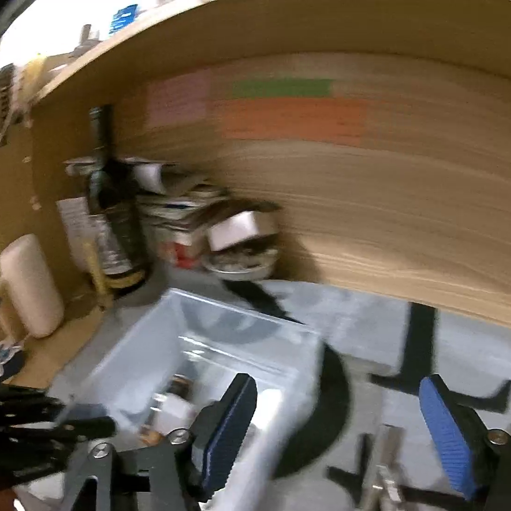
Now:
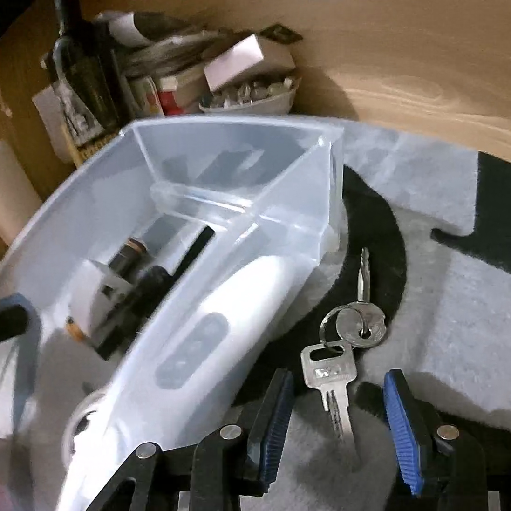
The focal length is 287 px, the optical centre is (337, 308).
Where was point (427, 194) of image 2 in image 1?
[369, 348]
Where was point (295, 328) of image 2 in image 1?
[289, 440]
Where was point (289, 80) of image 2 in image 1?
[273, 250]
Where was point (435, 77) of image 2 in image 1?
[380, 244]
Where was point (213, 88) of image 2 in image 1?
[215, 249]
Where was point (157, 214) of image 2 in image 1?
[184, 355]
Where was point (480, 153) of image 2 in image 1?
[410, 304]
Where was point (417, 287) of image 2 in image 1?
[359, 413]
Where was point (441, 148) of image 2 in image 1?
[381, 305]
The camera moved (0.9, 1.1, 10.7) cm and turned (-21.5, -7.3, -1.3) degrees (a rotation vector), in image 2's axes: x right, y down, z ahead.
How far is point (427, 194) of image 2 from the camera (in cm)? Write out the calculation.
Match in image 1: (369, 348)
Lens distortion: too large to triangulate
Depth ≈ 18.1 cm
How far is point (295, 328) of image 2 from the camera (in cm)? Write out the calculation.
Match in image 1: (289, 440)
Lens distortion: too large to triangulate
Depth ≈ 13.2 cm
